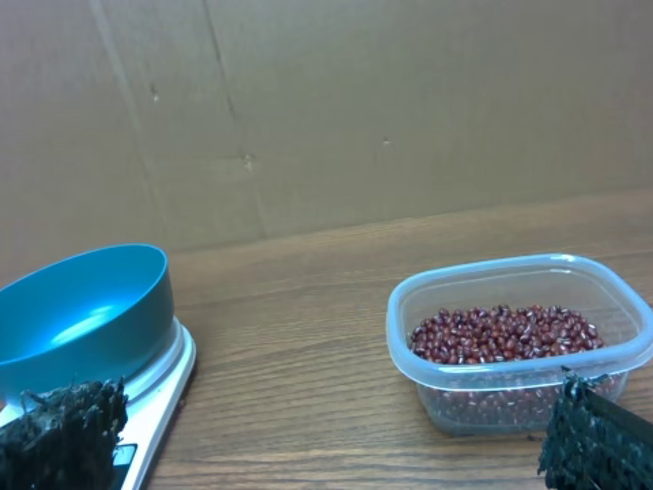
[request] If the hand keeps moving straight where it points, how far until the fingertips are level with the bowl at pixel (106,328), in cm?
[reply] 18.0
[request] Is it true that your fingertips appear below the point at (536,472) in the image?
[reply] no
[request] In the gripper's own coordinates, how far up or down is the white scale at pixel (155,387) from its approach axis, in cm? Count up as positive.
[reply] -18.0
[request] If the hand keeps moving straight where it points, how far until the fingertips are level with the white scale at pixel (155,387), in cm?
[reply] 19.9
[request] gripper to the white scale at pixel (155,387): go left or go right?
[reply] left
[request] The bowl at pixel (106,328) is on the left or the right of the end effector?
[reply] left
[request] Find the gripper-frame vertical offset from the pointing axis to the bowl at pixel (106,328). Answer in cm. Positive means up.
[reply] -11.0
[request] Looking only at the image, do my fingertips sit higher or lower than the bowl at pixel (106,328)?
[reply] lower
